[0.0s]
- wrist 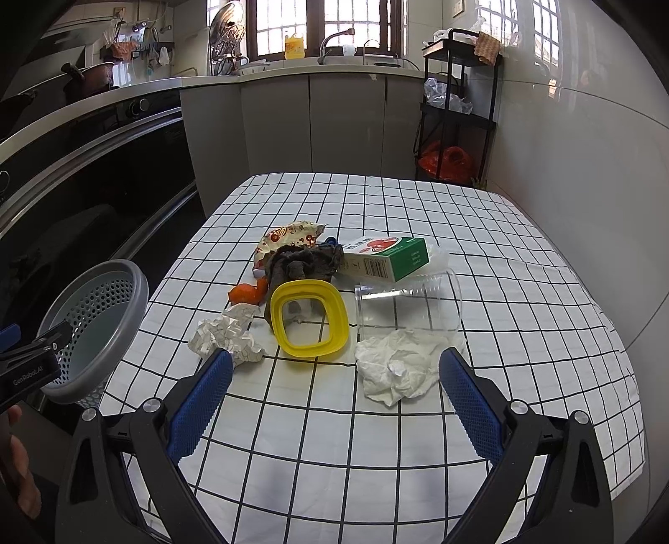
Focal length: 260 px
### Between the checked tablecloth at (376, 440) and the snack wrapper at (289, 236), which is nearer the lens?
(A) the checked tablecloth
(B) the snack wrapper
(A) the checked tablecloth

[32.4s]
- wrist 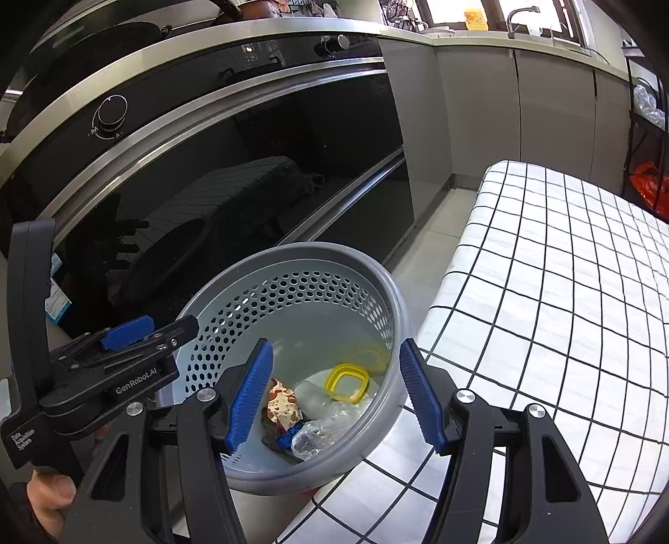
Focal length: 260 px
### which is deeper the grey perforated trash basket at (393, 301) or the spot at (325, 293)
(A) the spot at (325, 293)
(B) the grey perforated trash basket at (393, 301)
(A) the spot at (325, 293)

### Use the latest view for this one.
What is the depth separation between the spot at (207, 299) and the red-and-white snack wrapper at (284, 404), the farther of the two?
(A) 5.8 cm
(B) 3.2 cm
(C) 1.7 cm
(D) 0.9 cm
(A) 5.8 cm

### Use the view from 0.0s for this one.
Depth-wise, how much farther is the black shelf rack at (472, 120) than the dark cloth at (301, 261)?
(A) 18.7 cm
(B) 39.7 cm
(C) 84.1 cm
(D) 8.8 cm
(B) 39.7 cm

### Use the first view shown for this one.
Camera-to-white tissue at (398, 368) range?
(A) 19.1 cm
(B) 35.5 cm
(A) 19.1 cm

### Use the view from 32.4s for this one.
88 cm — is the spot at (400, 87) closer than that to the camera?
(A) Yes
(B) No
(A) Yes

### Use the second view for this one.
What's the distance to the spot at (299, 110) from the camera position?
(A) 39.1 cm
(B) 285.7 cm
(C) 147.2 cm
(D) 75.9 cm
(A) 39.1 cm

